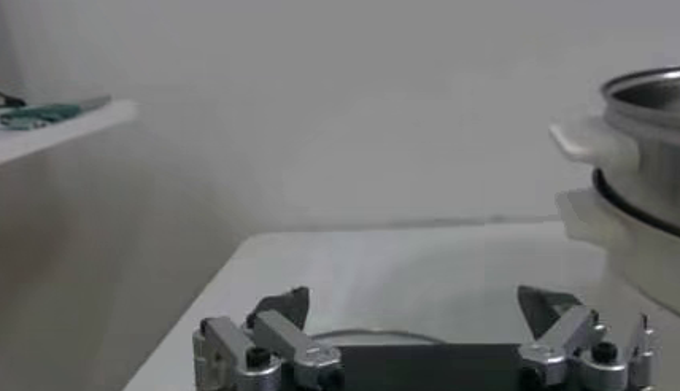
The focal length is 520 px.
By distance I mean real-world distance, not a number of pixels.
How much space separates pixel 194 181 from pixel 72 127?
24.7cm

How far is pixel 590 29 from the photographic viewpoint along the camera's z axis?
59.9 cm

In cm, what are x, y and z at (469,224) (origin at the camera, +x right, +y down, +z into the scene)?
(17.8, 4.0, 70.4)

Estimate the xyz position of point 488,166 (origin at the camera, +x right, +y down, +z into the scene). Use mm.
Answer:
(198, -39, 680)

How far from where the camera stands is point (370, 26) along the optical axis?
650mm

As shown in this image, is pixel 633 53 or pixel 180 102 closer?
pixel 633 53

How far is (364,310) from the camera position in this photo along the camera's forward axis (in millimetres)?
537

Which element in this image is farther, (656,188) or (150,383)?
(150,383)

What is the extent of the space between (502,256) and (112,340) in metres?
0.65

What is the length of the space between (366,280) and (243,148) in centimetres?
26.9

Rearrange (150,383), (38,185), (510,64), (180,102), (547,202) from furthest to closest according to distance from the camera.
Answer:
(38,185), (180,102), (547,202), (510,64), (150,383)

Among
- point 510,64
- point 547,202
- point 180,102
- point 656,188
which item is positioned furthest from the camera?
point 180,102

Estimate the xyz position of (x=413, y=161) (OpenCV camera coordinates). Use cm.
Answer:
(10.0, -4.6, 69.7)

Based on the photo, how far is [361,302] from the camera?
554mm

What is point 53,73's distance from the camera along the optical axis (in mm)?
754

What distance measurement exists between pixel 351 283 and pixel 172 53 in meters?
0.39

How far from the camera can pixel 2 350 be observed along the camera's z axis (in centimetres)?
93.5

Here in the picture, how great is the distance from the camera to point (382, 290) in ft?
1.88

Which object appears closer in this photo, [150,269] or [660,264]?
[660,264]

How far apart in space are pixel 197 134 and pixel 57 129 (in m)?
0.24

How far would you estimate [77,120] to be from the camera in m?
0.54

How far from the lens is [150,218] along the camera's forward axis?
31.55 inches
